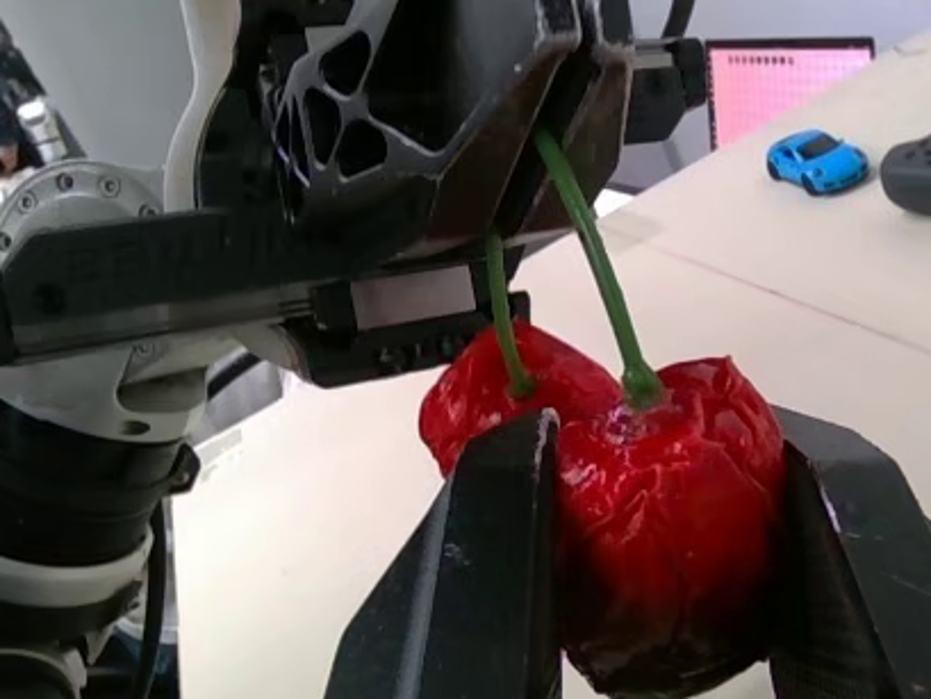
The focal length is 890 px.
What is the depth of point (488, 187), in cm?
9.2
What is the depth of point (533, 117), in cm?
8.2
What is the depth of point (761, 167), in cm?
71.6
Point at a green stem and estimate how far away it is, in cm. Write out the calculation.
Pixel: (643, 385)
Opposite edges: (552, 135), (649, 405)
Size in pixels = sqrt((649 - 552)**2 + (405 - 135)**2) = 287 px
True size ~ 2.7 cm
Depth = focal length * true size / size in pixels = 890 * 2.7 / 287 = 8.4 cm
